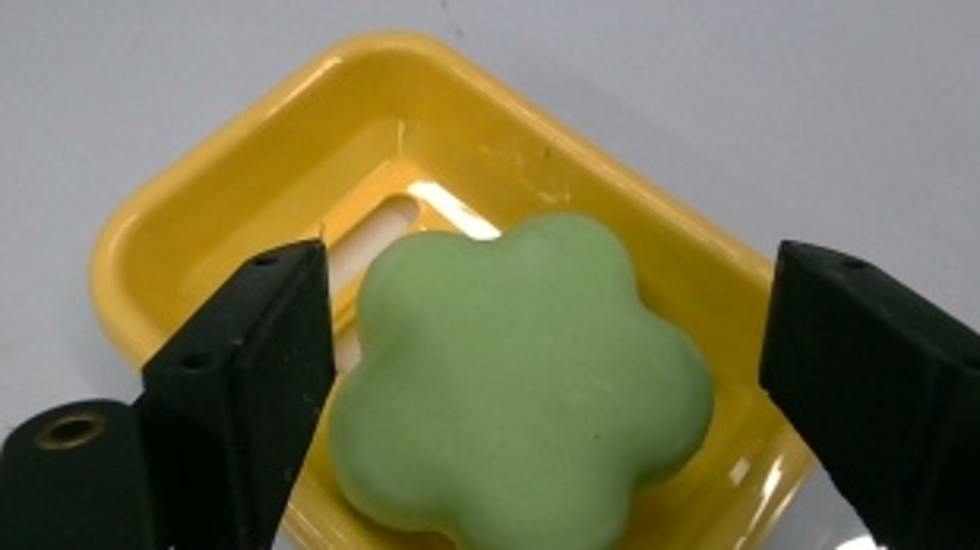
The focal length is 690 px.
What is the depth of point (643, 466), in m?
0.106
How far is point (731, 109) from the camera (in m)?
0.193
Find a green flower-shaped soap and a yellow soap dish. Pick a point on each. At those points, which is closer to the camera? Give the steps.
Green flower-shaped soap: pixel (526, 393), depth ≈ 10.8 cm
Yellow soap dish: pixel (298, 140), depth ≈ 15.6 cm
Depths: 10.8 < 15.6
Closer to the camera: green flower-shaped soap
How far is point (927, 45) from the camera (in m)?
0.203
